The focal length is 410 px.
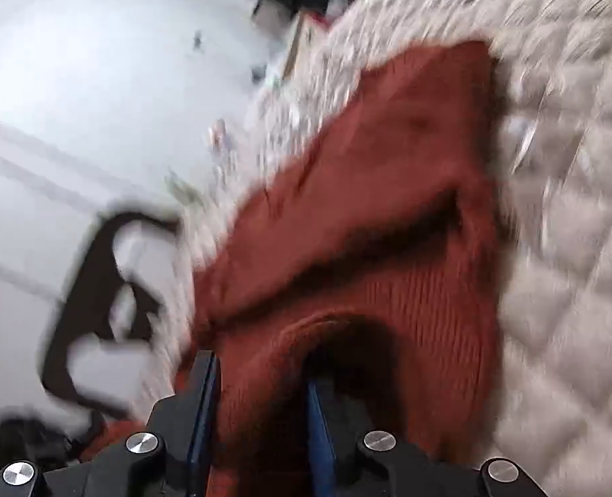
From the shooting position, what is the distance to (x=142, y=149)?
1.94m

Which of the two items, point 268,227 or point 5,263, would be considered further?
point 5,263

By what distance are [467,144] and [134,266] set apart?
1.72m

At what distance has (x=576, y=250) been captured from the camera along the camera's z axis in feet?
0.38

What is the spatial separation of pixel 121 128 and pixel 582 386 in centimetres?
219.8

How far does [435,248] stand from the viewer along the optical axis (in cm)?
16.1

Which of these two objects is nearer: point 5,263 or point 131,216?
point 131,216

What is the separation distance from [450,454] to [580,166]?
108mm

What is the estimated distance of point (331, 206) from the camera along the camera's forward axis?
0.740 ft

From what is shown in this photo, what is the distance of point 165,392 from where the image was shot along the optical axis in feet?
1.46

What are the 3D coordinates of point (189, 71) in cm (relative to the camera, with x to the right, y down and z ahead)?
(-71.3, -113.6, 237.0)

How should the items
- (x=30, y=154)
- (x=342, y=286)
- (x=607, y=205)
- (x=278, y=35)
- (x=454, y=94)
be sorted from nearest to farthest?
1. (x=607, y=205)
2. (x=454, y=94)
3. (x=342, y=286)
4. (x=30, y=154)
5. (x=278, y=35)

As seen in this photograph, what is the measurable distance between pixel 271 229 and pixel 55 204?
166.8 cm

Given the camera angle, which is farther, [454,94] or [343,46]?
[343,46]

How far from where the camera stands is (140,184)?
6.104ft

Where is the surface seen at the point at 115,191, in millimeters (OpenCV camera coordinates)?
(-885, -275, 1767)

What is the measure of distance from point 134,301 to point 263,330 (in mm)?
494

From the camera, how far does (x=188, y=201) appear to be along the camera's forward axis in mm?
1928

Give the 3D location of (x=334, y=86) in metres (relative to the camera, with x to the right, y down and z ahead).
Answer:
(0.031, -0.162, 0.390)

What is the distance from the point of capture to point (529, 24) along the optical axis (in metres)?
0.17

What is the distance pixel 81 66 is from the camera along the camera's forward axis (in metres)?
1.92

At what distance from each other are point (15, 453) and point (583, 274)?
0.38 metres

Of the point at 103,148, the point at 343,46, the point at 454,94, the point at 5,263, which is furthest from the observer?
the point at 103,148
